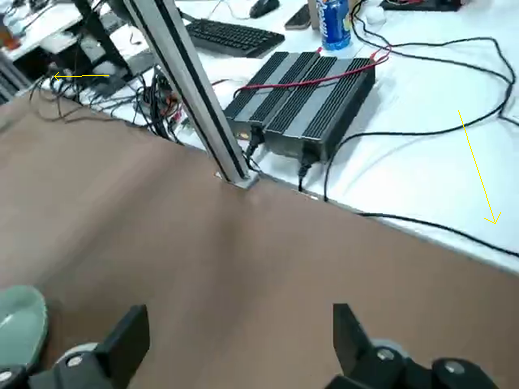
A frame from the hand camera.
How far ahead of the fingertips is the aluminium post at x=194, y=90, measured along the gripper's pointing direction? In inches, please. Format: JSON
{"value_in": 10.7}
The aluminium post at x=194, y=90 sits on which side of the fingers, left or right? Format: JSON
{"value": "left"}
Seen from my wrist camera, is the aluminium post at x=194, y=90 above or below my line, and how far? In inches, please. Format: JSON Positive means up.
{"up_in": 6.4}
